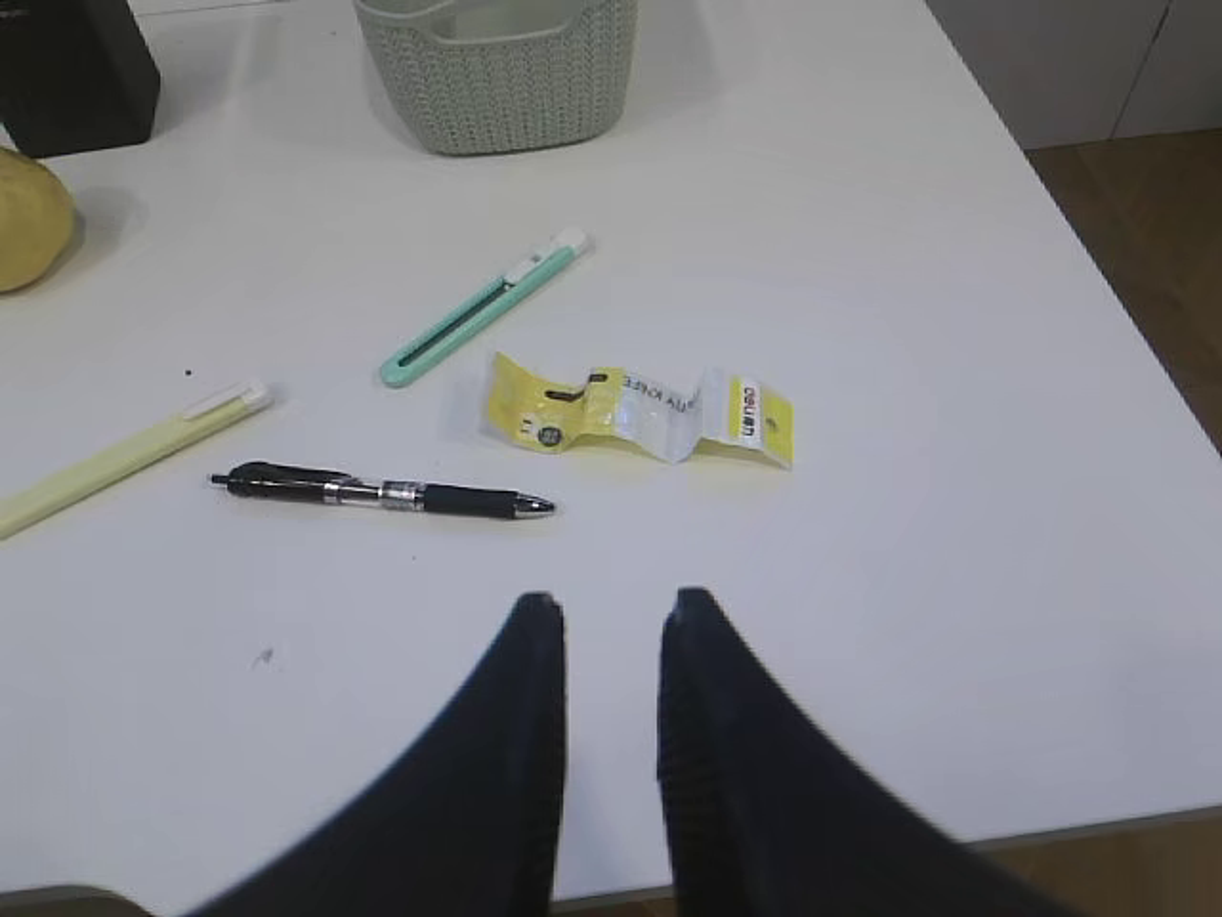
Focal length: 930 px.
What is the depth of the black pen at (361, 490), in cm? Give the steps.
Actual size ≈ 14.6 cm
Endpoints: (213, 475), (555, 511)
Size in pixels = √((555 - 213)² + (511 - 475)²) = 344 px
Depth = focal length · actual size / size in pixels = 930 · 14.6 / 344 = 39.5 cm
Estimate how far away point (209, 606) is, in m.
0.368
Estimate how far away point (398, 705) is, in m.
0.339
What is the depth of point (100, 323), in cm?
46.7
